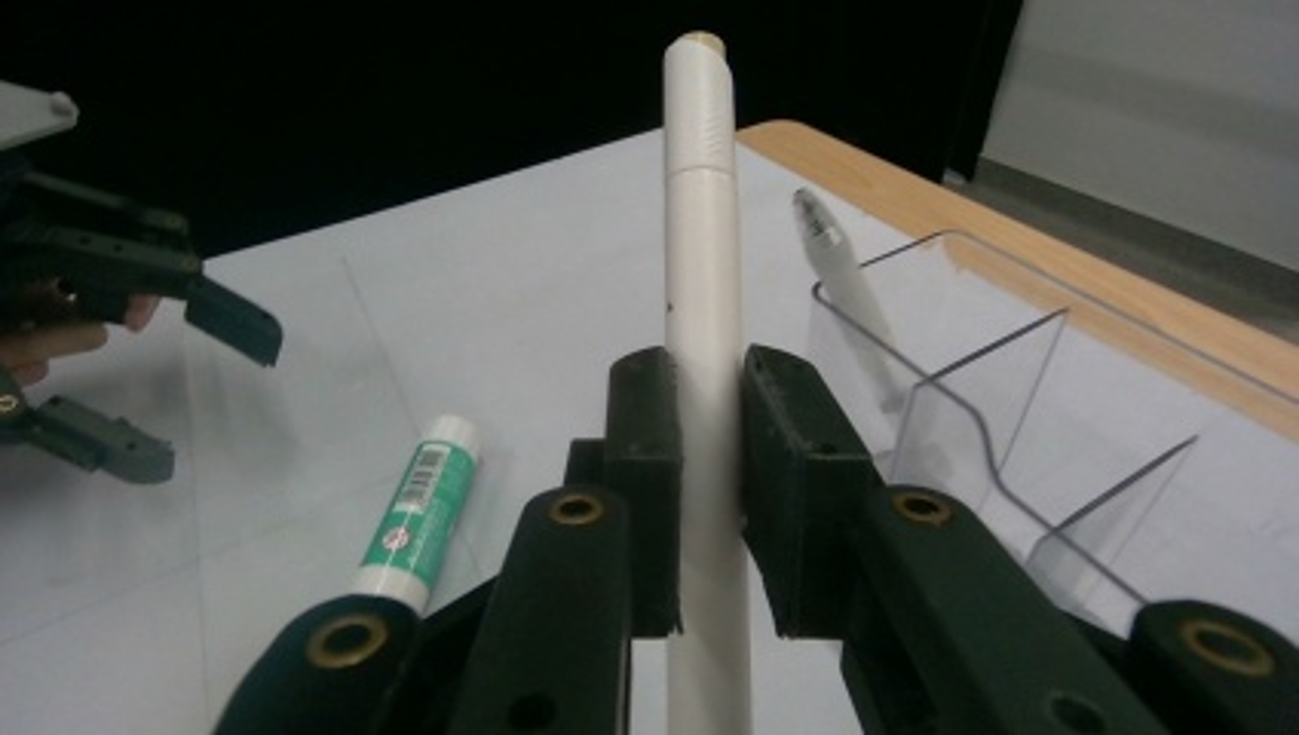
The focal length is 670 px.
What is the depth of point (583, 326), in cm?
35.0
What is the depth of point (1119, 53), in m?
1.362
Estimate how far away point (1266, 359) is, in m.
0.328
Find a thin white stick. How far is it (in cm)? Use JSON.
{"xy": [709, 650], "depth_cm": 8.2}
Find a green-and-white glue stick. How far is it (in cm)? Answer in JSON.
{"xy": [412, 534], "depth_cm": 22.8}
